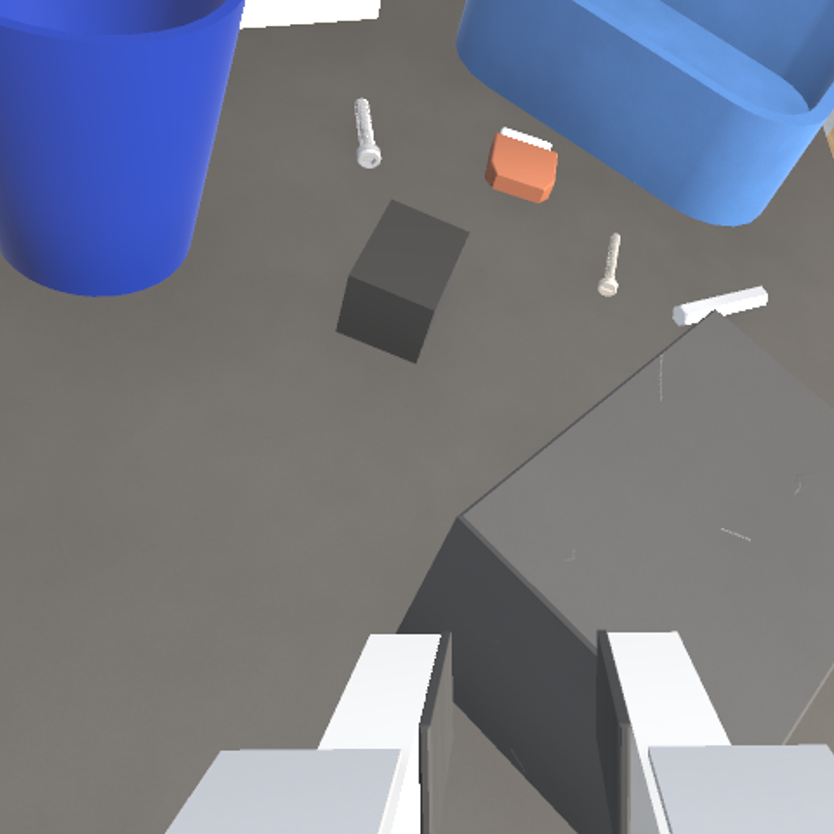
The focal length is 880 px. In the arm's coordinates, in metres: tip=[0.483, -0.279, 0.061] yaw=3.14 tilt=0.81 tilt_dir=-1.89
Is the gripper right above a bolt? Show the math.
Bolt: pixel (608, 282)
Spot straight below the gripper: (411, 806)
Offset right in the picture ~ 0.064 m
Offset up in the picture ~ 0.194 m
Picture right, in the arm's axes = (cos(yaw), sin(yaw)) = (cos(3.14), sin(3.14)) = (-1.000, 0.002)
Picture up, in the arm's axes = (-sin(yaw), cos(yaw)) = (-0.002, -1.000)
Move = offset right * picture right + offset up * picture up = 0.064 * (-1.000, 0.002) + 0.194 * (-0.002, -1.000) = (-0.064, -0.194) m
Goal = tip + move = (0.483, -0.279) + (-0.064, -0.194) = (0.419, -0.473) m
Length of the move = sqrt((-0.064)**2 + (-0.194)**2) = 0.204 m
Lined up (within 0.02 m)? 0.204 >= 0.02, so no
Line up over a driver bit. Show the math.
Driver bit: pixel (721, 303)
Spot straight below the gripper: (411, 806)
Offset right in the picture ~ 0.114 m
Offset up in the picture ~ 0.196 m
Picture right, in the arm's axes = (cos(yaw), sin(yaw)) = (cos(3.14), sin(3.14)) = (-1.000, 0.002)
Picture up, in the arm's axes = (-sin(yaw), cos(yaw)) = (-0.002, -1.000)
Move = offset right * picture right + offset up * picture up = 0.114 * (-1.000, 0.002) + 0.196 * (-0.002, -1.000) = (-0.114, -0.196) m
Goal = tip + move = (0.483, -0.279) + (-0.114, -0.196) = (0.369, -0.475) m
Length of the move = sqrt((-0.114)**2 + (-0.196)**2) = 0.227 m
Lined up to begin with (within 0.02 m)? 0.227 >= 0.02, so no
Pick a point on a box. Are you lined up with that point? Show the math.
Box: pixel (669, 542)
Spot straight below the gripper: (411, 806)
Offset right in the picture ~ 0.042 m
Offset up in the picture ~ 0.043 m
Picture right, in the arm's axes = (cos(yaw), sin(yaw)) = (cos(3.14), sin(3.14)) = (-1.000, 0.002)
Picture up, in the arm's axes = (-sin(yaw), cos(yaw)) = (-0.002, -1.000)
Move = offset right * picture right + offset up * picture up = 0.042 * (-1.000, 0.002) + 0.043 * (-0.002, -1.000) = (-0.042, -0.043) m
Goal = tip + move = (0.483, -0.279) + (-0.042, -0.043) = (0.441, -0.322) m
Length of the move = sqrt((-0.042)**2 + (-0.043)**2) = 0.060 m
Lined up (within 0.02 m)? 0.060 >= 0.02, so no
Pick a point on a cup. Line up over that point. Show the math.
Cup: pixel (98, 132)
Spot straight below the gripper: (411, 806)
Offset right in the picture ~ -0.103 m
Offset up in the picture ~ 0.135 m
Picture right, in the arm's axes = (cos(yaw), sin(yaw)) = (cos(3.14), sin(3.14)) = (-1.000, 0.002)
Picture up, in the arm's axes = (-sin(yaw), cos(yaw)) = (-0.002, -1.000)
Move = offset right * picture right + offset up * picture up = -0.103 * (-1.000, 0.002) + 0.135 * (-0.002, -1.000) = (0.103, -0.135) m
Goal = tip + move = (0.483, -0.279) + (0.103, -0.135) = (0.586, -0.414) m
Length of the move = sqrt(0.103**2 + (-0.135)**2) = 0.170 m
Lined up to begin with (within 0.02 m)? 0.170 >= 0.02, so no
